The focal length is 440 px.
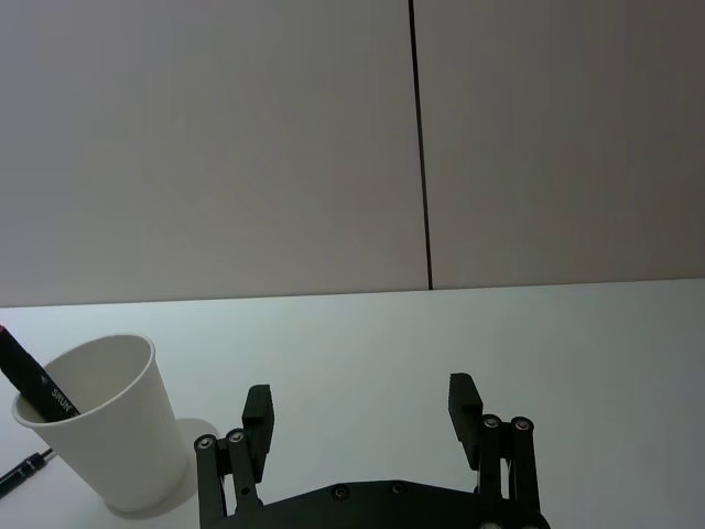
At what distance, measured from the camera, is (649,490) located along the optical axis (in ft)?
1.02

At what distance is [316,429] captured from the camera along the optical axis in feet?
1.27

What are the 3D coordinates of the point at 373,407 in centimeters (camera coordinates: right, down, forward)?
(2.2, 13.1, 39.8)

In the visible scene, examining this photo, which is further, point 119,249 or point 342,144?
point 119,249

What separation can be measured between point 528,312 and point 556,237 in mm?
89

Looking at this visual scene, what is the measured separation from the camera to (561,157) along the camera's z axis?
0.43 meters

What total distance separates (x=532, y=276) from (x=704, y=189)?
182mm

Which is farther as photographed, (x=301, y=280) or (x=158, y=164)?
(x=301, y=280)

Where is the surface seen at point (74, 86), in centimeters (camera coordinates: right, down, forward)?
(-29.1, -18.8, 45.2)

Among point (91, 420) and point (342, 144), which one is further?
point (342, 144)

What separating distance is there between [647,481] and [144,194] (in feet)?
1.83

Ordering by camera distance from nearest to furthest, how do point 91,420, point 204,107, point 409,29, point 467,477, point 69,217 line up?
point 91,420
point 467,477
point 409,29
point 204,107
point 69,217

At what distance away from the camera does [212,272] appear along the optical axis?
0.56 metres

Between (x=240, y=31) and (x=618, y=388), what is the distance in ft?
1.55

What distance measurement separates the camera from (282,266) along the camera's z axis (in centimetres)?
54.4

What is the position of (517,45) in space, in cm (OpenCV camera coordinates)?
(14.8, -19.4, 38.1)

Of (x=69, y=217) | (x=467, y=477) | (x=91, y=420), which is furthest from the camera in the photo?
(x=69, y=217)

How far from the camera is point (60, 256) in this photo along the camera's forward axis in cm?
58.1

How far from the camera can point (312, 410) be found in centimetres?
40.3

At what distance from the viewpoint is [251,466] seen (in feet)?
0.45

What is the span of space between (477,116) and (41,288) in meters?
0.62

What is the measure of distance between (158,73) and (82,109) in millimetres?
104

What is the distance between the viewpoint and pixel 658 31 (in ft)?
1.19
